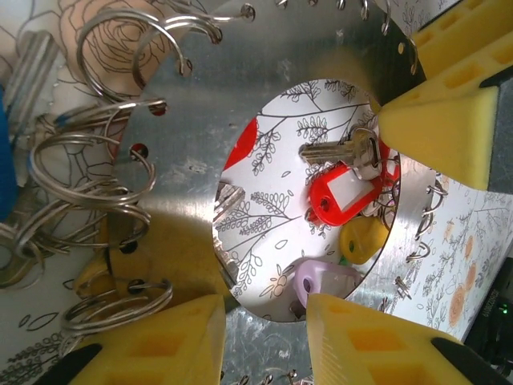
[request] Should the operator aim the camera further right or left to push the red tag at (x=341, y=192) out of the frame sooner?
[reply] left
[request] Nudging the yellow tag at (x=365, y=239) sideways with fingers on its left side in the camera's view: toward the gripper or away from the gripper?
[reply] away from the gripper
